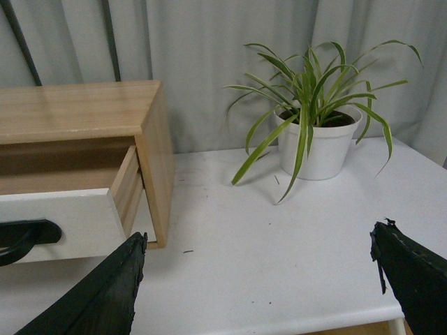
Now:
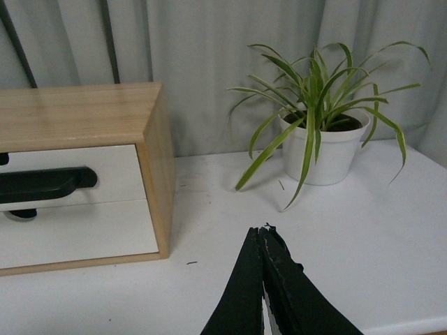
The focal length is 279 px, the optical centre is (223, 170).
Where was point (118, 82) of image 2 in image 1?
[119, 80]
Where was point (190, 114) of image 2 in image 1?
[188, 111]
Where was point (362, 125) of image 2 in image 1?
[354, 121]
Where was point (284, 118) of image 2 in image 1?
[280, 115]
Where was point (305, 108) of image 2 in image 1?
[300, 105]
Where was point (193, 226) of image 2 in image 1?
[190, 218]
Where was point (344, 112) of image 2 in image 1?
[337, 109]
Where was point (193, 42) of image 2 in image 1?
[191, 41]
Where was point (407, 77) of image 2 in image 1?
[400, 75]
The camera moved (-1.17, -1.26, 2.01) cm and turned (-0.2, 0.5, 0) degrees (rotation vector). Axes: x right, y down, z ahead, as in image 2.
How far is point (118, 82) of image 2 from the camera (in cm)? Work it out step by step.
Same point in image 1: (119, 80)
Lens distortion: small
Without the rotation = (119, 80) rotated by (0.2, -0.5, 0) degrees = (116, 79)
Parallax in y = 79 - 82 = -3 px, too small to triangulate
Depth ≈ 59.8 cm
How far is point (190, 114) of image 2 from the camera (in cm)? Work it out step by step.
Same point in image 1: (188, 111)
Lens distortion: small
Without the rotation = (188, 111) rotated by (0.2, -0.5, 0) degrees = (185, 110)
Parallax in x = 185 - 190 = -5 px, too small to triangulate
Depth ≈ 65.4 cm
